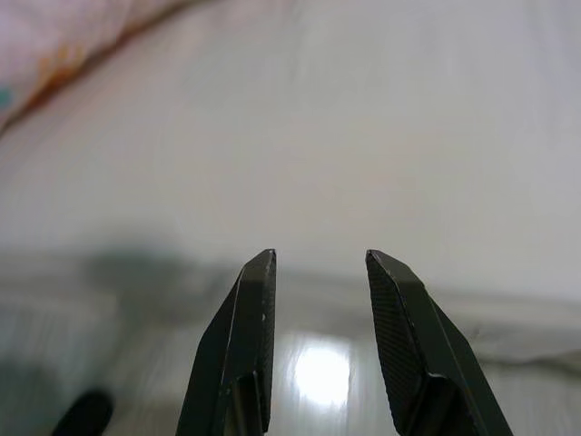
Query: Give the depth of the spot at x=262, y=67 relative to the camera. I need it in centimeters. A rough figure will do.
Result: roughly 36 centimeters
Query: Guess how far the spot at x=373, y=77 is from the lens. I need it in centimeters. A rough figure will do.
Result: roughly 37 centimeters
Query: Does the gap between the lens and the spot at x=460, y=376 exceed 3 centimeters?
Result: yes
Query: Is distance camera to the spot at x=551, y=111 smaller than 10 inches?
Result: no
